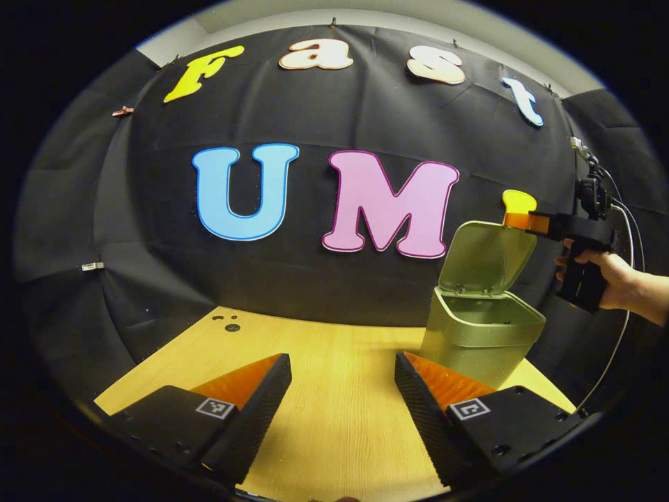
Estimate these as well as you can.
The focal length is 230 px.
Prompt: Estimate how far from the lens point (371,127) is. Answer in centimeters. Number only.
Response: 51.2

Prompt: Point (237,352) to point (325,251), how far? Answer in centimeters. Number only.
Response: 42.1

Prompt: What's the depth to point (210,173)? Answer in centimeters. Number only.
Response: 55.2

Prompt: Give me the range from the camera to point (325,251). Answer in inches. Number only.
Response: 24.8

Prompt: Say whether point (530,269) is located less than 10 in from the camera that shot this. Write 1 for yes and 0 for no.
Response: 0

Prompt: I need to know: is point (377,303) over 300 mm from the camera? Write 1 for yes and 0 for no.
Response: 1

